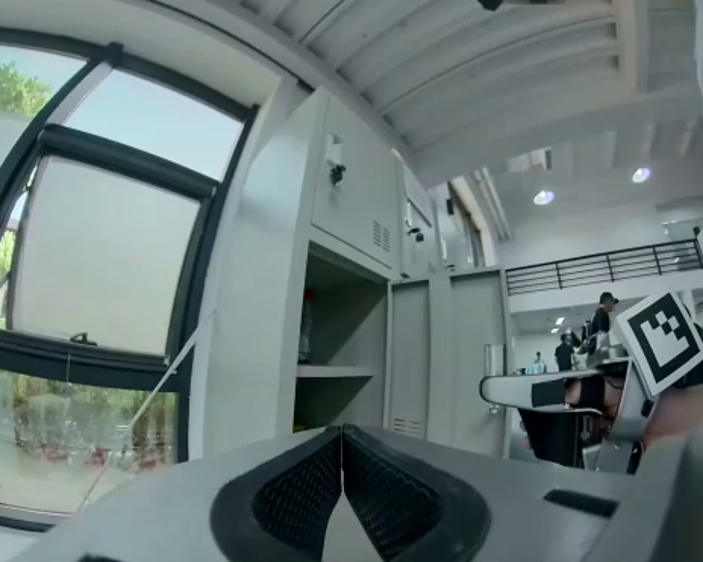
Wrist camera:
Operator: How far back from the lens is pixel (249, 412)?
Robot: 12.5 in
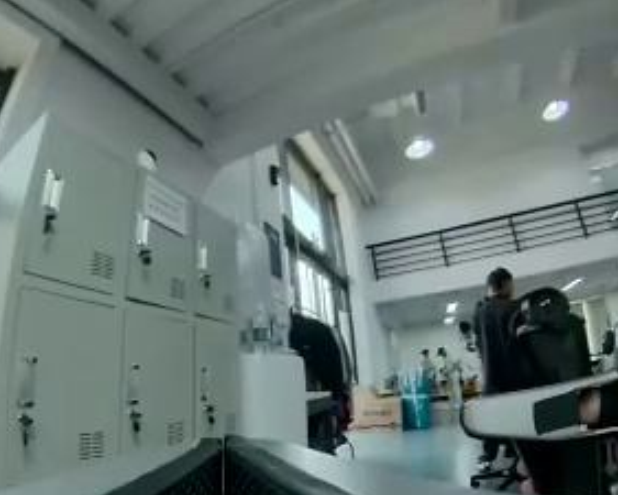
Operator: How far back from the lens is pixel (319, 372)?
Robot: 108.6 in
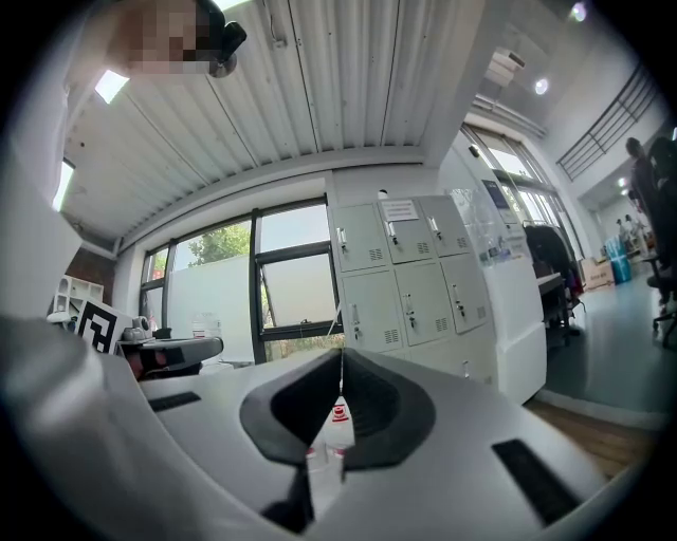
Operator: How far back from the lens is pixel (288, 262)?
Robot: 68.9 in
